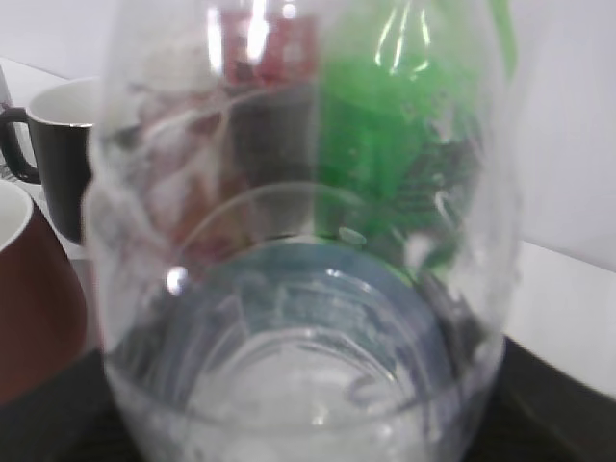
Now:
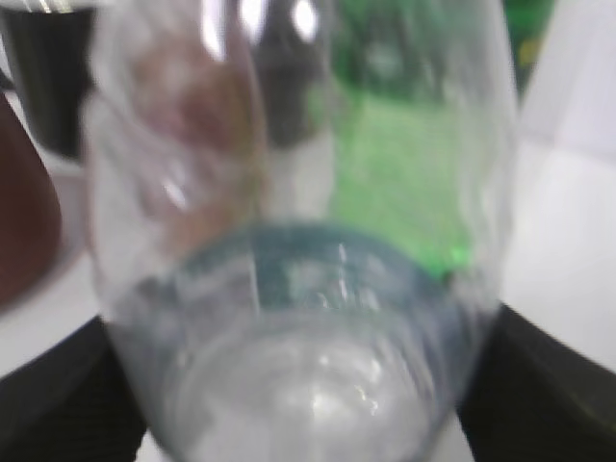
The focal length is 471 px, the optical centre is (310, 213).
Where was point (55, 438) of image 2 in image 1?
on the gripper
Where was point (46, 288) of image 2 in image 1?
hidden
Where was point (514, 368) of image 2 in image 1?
on the gripper
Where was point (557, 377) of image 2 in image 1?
on the gripper
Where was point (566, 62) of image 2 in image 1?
[512, 153]
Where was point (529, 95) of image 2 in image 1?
[483, 177]
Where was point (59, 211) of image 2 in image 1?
[83, 297]
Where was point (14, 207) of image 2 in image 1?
[52, 305]
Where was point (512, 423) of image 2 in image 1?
on the gripper
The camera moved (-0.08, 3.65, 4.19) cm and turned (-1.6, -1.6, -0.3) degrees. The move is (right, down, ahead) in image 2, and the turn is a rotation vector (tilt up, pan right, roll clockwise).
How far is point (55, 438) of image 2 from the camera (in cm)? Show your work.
In image 1: it moves with the camera, so can't triangulate
Estimated depth ≈ 6.9 cm
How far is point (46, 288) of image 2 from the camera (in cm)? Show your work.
In image 1: hidden, so can't triangulate
Estimated depth ≈ 19.1 cm
